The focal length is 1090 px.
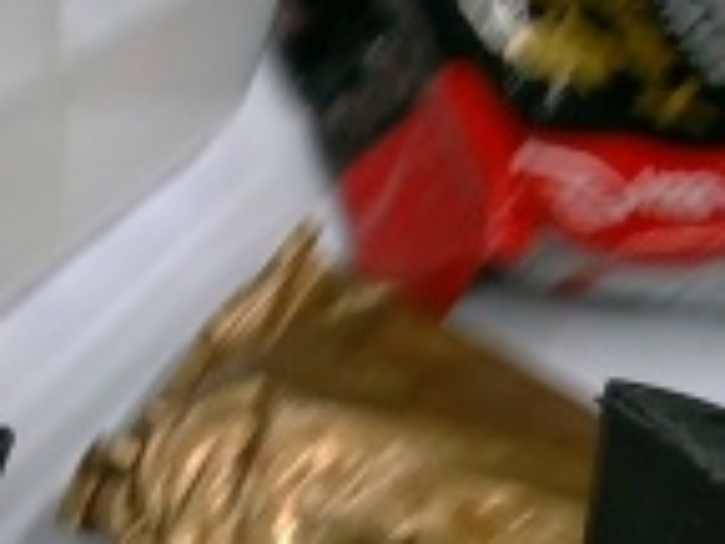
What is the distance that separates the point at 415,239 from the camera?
21.4cm

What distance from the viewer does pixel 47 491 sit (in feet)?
0.551

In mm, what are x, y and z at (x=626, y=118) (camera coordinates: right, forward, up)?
(57, 259, 33)

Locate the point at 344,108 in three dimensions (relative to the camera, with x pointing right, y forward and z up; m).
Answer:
(-0.005, 0.255, 0.037)

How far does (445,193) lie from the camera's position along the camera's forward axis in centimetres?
21.3

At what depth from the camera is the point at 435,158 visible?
0.221 m

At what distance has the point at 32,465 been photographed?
0.561 feet

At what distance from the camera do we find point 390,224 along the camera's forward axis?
223 mm

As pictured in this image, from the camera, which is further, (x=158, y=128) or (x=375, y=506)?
(x=158, y=128)

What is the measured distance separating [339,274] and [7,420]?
0.065 metres

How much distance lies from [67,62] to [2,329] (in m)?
0.055

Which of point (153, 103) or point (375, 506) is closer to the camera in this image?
point (375, 506)

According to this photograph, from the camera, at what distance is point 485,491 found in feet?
0.516

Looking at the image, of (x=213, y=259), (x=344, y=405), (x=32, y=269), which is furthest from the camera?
(x=213, y=259)

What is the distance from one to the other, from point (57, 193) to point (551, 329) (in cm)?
10.4

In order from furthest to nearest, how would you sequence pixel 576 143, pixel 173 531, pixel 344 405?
pixel 576 143
pixel 344 405
pixel 173 531

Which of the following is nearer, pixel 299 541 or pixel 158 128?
pixel 299 541

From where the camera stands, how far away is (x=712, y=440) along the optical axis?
9.3 cm

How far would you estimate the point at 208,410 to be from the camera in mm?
157

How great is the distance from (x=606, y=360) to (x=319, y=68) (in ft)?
0.320

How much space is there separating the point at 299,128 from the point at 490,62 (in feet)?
0.149

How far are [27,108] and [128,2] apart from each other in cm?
11.5

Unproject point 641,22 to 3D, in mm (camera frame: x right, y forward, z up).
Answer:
(67, 291, 61)
